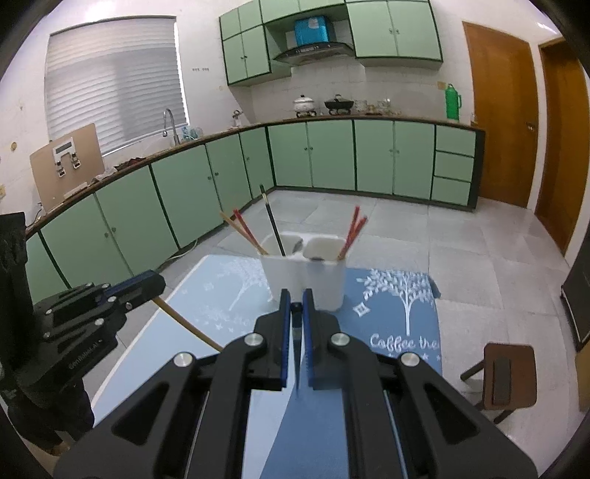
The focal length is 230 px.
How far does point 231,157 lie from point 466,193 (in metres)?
2.13

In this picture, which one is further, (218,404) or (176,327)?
(176,327)

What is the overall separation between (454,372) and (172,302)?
3.353ft

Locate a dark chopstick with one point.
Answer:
(295, 346)

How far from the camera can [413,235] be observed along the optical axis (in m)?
1.46

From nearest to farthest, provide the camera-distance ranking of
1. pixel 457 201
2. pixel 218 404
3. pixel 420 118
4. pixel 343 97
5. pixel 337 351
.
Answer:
pixel 218 404 < pixel 337 351 < pixel 420 118 < pixel 457 201 < pixel 343 97

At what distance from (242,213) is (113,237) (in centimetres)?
122.4

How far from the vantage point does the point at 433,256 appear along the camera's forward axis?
1.24 meters

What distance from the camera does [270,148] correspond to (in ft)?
7.58

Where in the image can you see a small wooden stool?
(508,376)

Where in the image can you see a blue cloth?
(398, 317)

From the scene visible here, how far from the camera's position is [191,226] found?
161.6 centimetres

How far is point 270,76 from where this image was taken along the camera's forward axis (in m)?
2.08

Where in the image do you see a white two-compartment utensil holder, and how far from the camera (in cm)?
(305, 280), 38.1 cm

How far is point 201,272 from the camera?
0.55 m

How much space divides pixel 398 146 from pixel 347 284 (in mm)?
1711

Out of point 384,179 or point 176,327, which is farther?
point 384,179

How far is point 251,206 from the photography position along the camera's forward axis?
2.23 meters

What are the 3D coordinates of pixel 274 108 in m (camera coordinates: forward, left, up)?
(2.542, 0.278, 1.704)

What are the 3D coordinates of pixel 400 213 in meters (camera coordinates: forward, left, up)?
(1.748, -0.877, 0.234)

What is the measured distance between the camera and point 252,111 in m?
2.65
